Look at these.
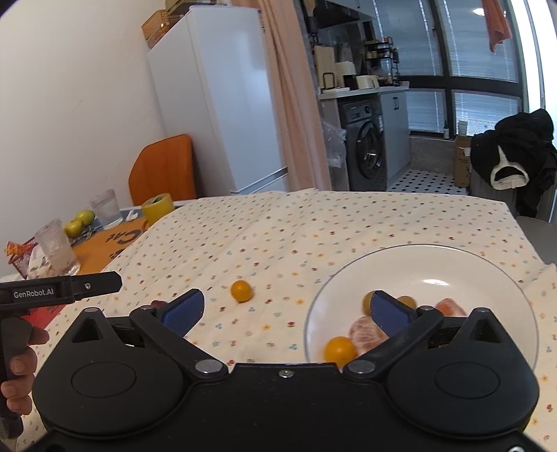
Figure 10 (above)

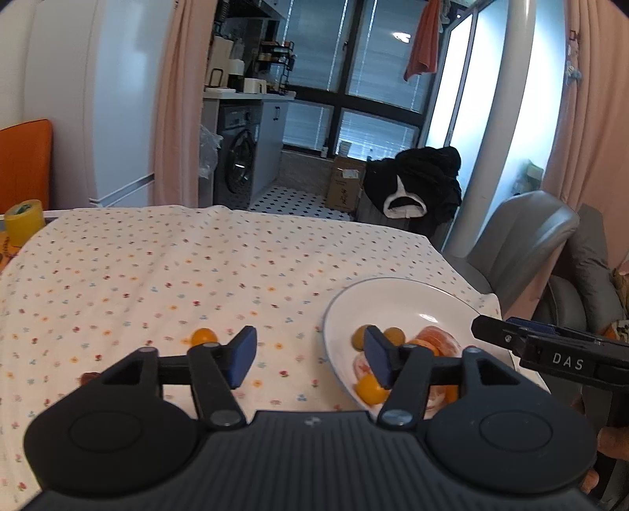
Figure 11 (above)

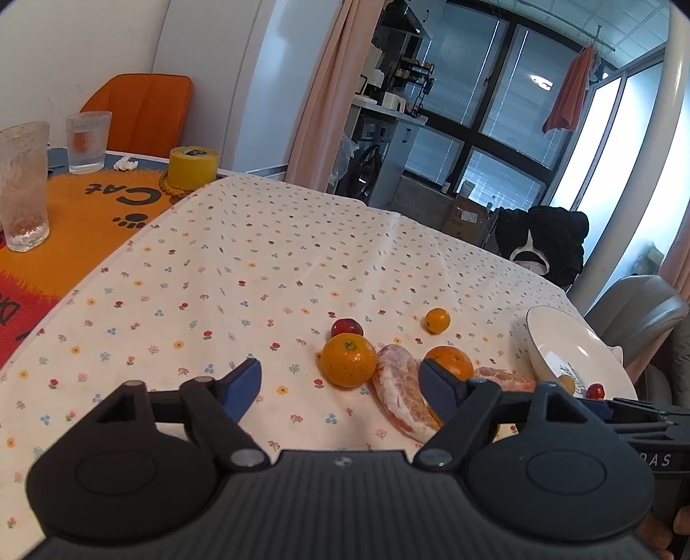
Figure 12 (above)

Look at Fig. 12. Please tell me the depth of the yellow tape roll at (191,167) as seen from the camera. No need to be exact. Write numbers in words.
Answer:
Forty-one centimetres
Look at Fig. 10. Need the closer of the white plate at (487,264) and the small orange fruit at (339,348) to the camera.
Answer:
The small orange fruit
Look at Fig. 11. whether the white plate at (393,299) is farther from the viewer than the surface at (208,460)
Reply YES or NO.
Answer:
YES
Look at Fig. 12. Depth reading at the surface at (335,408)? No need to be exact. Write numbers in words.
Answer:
Twenty-one centimetres
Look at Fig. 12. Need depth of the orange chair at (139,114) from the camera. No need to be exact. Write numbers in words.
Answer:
Seventy-eight centimetres
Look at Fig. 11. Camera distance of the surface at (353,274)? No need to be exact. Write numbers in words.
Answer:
Forty centimetres
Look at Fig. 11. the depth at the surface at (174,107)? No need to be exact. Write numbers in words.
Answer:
Ninety-four centimetres
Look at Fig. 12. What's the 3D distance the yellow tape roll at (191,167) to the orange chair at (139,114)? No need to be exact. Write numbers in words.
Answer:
Seventy-one centimetres
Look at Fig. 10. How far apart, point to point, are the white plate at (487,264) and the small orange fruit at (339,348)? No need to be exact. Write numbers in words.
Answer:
Eighteen centimetres
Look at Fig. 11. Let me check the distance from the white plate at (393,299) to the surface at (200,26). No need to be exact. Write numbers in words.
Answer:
One hundred twenty-four centimetres
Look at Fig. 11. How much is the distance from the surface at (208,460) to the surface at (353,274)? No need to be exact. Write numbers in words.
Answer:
Thirty-six centimetres
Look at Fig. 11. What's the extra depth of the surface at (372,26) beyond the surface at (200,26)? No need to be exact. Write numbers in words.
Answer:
One hundred fifteen centimetres
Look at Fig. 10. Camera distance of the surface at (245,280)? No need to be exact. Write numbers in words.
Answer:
Thirty-two centimetres
